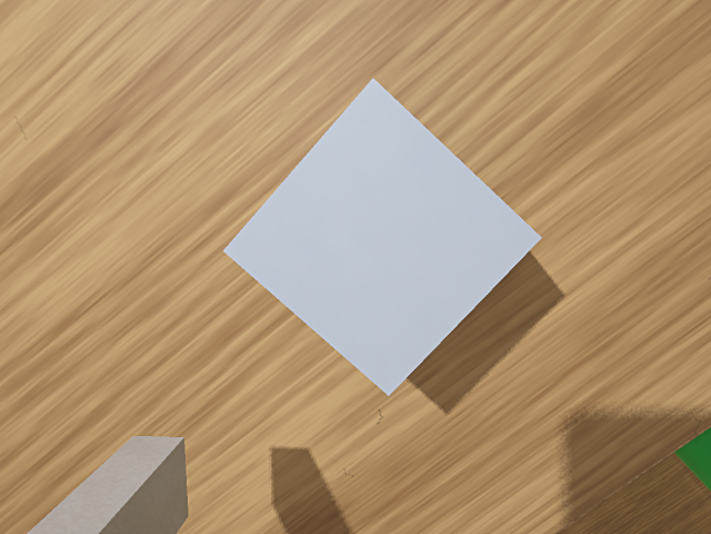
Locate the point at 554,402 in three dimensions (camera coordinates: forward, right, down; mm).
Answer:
(161, 58, 39)

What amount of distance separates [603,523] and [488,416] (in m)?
1.058

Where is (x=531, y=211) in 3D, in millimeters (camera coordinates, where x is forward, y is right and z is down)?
(153, 48, -15)

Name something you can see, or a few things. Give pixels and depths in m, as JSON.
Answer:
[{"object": "block", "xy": [381, 239], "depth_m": 0.113}]

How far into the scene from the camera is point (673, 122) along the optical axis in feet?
0.478

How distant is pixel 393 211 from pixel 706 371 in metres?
0.110

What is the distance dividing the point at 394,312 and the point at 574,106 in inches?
3.10

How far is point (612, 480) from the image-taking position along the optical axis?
0.536 feet

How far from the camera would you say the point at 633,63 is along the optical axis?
0.144 metres

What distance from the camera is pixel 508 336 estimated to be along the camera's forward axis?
0.523ft

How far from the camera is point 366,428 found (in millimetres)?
168

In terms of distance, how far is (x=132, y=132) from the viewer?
0.160 metres

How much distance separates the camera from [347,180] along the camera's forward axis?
11.2cm

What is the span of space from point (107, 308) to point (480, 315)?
0.106 metres

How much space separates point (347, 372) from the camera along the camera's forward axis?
0.165 meters
